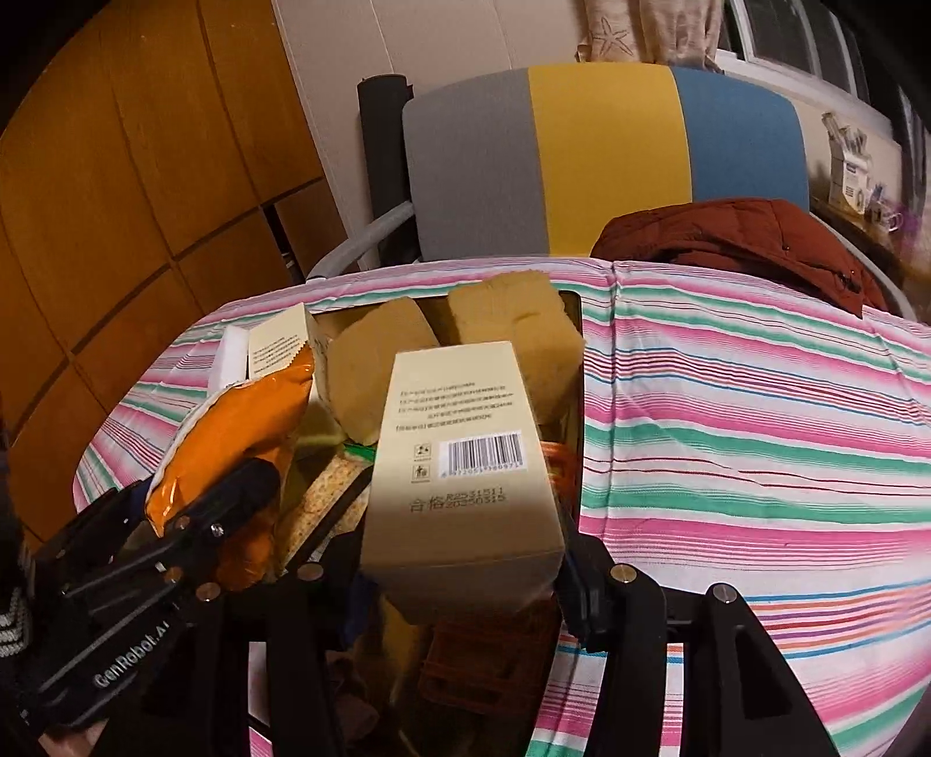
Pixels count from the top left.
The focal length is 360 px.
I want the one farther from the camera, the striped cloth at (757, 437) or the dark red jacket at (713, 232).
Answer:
The dark red jacket is deeper.
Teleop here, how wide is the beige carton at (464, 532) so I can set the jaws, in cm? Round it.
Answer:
I'd say 5 cm.
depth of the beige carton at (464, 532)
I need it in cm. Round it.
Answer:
Around 8 cm.
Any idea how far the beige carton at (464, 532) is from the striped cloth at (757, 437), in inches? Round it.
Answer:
They're about 8 in apart.
